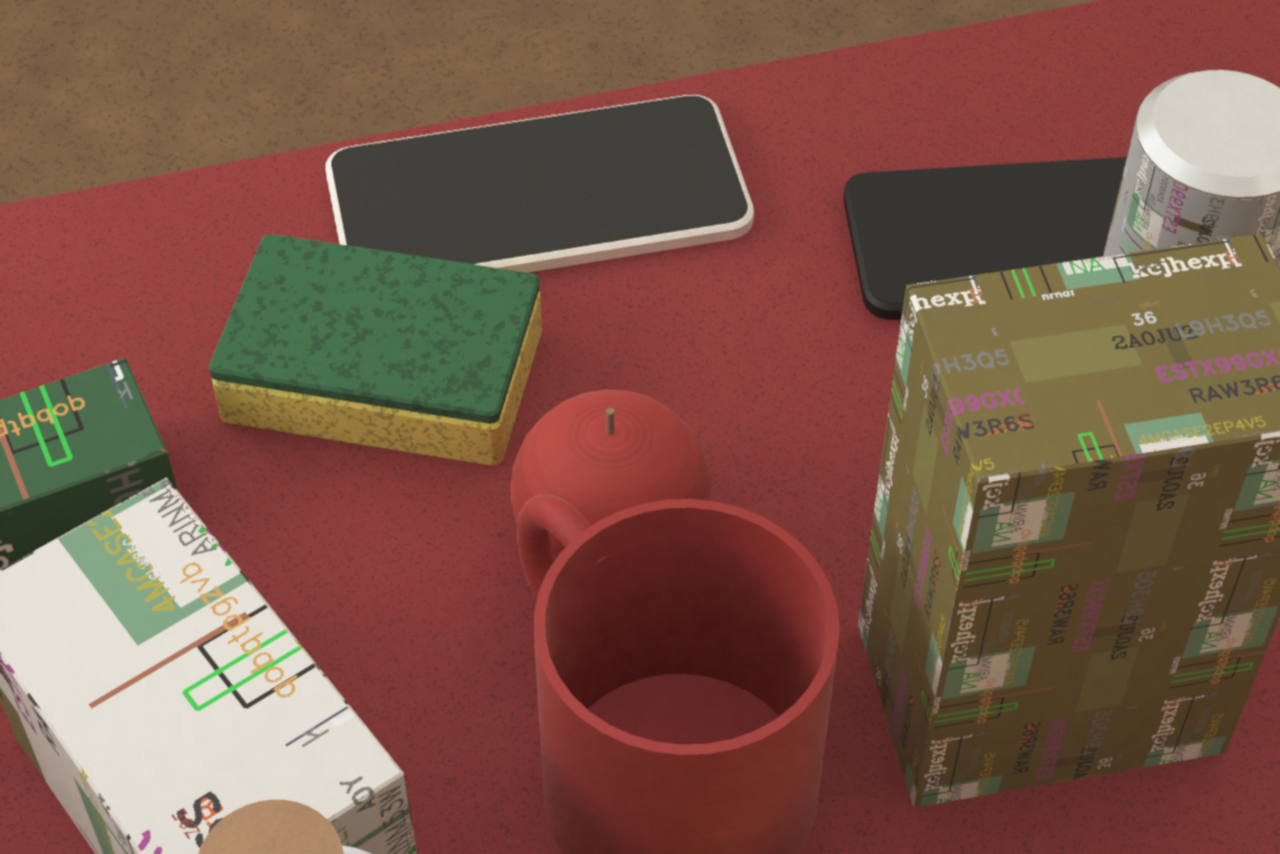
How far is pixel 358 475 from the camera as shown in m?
0.743

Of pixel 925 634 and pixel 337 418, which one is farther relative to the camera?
pixel 337 418

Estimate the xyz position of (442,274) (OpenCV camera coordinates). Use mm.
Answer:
(-67, -52, 760)

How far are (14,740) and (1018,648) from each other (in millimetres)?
303

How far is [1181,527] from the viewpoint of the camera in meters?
0.573

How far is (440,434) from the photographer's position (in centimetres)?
73.5

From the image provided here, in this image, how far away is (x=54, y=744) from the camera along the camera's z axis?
602 millimetres

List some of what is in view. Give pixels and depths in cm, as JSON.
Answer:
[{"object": "phone", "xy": [547, 188], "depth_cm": 81.4}, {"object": "mug", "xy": [681, 670], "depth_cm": 68.8}]

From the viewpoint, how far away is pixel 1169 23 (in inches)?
34.78

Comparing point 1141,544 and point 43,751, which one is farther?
point 43,751

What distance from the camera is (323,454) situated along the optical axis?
748 millimetres

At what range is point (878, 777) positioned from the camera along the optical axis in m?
0.672

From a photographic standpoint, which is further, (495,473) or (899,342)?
(495,473)

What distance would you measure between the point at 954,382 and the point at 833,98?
1.045 ft

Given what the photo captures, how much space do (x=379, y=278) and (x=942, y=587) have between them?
25.5 centimetres

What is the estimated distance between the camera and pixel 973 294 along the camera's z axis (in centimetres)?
57.8

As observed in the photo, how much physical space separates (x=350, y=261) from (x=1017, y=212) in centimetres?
24.0

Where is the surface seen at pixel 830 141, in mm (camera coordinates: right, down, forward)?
(72, -107, 842)
